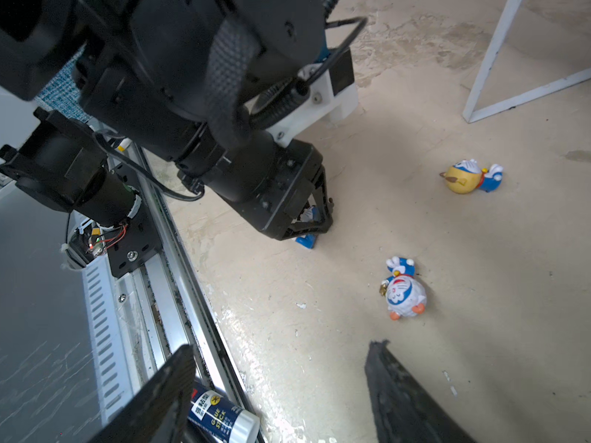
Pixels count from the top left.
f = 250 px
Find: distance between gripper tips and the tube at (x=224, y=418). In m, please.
0.155
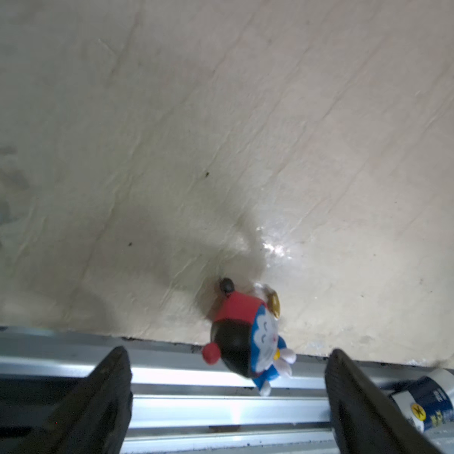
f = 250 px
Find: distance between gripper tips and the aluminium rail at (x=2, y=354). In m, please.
0.090
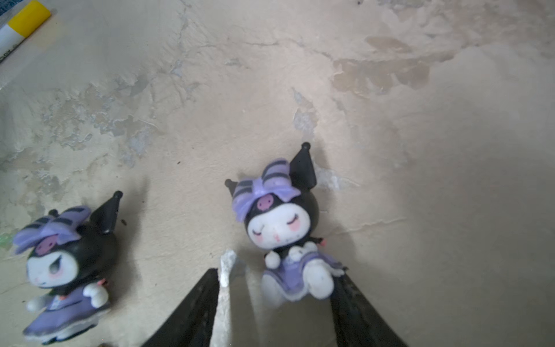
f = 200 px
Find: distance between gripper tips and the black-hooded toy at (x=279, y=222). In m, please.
0.034
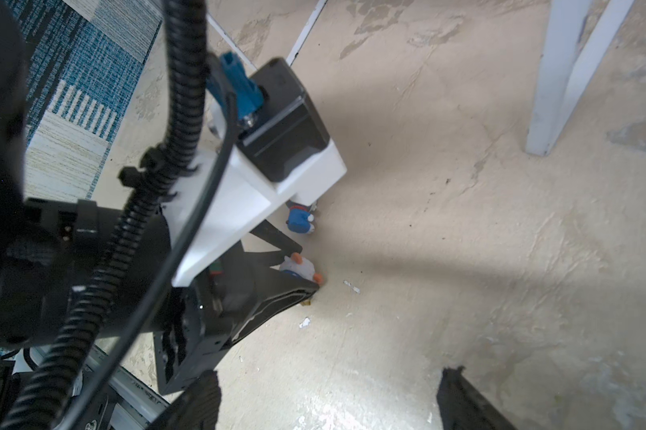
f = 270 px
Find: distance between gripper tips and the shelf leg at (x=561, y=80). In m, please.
0.153
